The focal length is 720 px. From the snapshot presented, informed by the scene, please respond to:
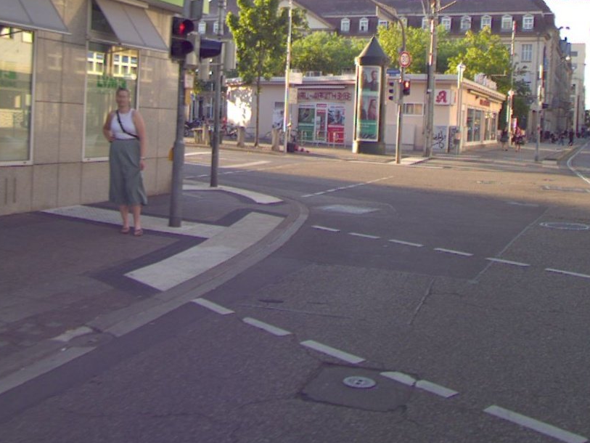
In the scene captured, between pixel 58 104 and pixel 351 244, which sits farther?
pixel 58 104

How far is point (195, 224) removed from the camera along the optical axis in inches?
380

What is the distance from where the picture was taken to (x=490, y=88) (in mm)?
48765

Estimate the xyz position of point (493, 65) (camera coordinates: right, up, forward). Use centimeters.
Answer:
(1710, 1303, 6276)

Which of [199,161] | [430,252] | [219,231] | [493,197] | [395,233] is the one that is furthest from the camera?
[199,161]

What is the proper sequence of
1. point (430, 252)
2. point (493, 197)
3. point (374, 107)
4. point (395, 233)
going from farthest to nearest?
point (374, 107) > point (493, 197) > point (395, 233) > point (430, 252)

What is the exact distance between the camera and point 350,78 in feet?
139

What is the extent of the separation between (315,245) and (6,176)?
4234mm

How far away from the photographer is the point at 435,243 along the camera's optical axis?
9088 millimetres

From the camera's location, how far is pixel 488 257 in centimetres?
839

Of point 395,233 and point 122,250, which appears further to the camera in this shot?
point 395,233

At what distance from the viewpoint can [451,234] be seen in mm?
9933

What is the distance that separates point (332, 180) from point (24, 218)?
10.1 metres

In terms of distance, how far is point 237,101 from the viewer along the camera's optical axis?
50898 mm

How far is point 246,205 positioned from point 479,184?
798 centimetres

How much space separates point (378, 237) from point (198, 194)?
4.91m

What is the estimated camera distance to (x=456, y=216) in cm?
1181

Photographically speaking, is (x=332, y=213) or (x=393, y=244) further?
(x=332, y=213)

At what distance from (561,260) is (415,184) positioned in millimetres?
9359

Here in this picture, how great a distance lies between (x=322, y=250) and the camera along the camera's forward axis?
27.6 feet

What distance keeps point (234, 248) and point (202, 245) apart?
0.40 meters

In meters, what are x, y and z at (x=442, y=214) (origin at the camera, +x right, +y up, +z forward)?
(2.37, 0.13, 12.03)

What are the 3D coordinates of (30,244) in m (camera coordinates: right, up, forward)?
(-2.87, -0.24, 7.67)
